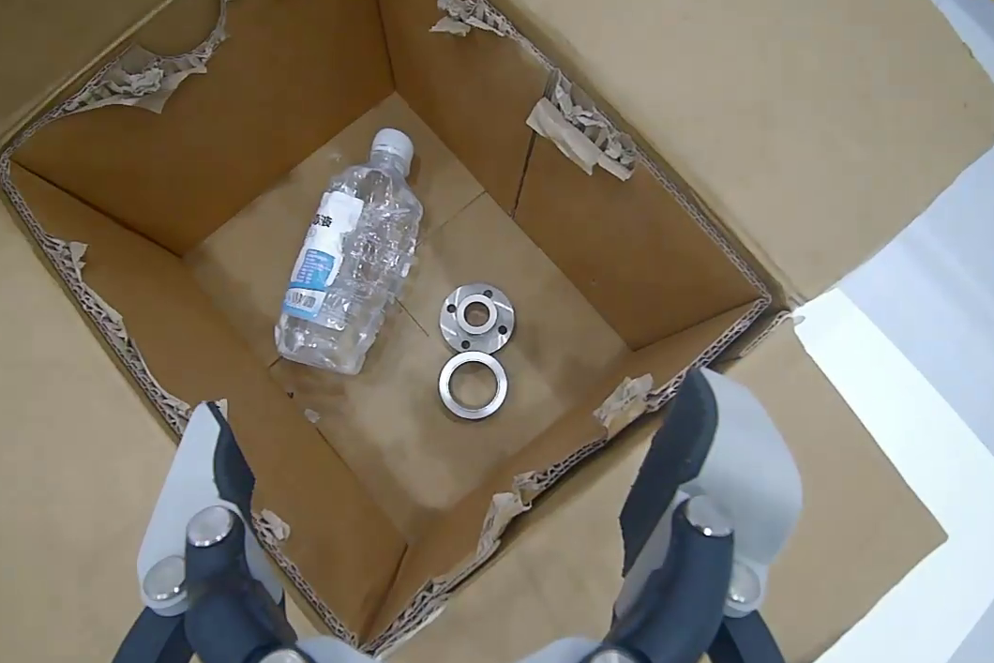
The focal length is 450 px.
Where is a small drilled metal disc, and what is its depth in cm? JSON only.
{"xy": [496, 329], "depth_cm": 34.8}
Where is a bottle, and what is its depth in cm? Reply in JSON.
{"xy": [358, 247], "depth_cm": 31.4}
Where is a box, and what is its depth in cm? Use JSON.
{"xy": [667, 113], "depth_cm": 19.4}
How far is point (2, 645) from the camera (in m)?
0.164
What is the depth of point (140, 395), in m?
0.190
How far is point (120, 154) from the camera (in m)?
0.251
